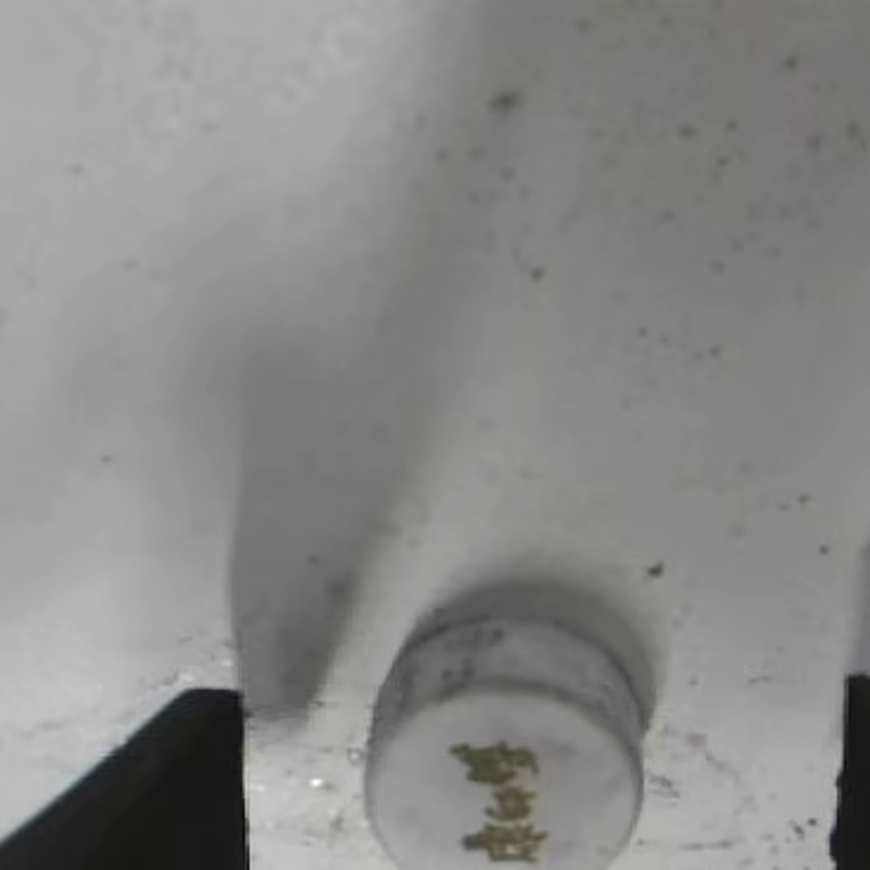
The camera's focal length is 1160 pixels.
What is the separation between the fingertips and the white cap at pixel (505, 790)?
The white cap at pixel (505, 790) lies roughly 0.7 centimeters from the fingertips.

